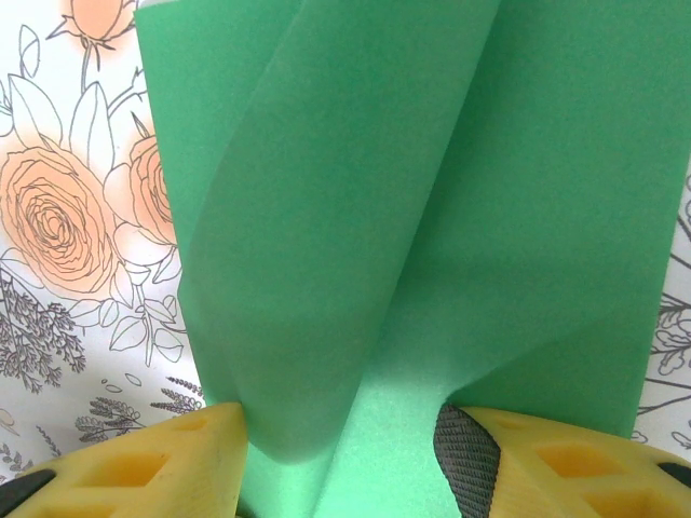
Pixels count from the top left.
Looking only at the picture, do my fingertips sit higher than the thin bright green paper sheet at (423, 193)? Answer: no
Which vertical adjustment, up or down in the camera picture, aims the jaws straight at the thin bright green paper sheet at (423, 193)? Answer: up
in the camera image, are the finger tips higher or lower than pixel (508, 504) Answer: higher
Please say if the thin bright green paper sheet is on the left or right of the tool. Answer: right
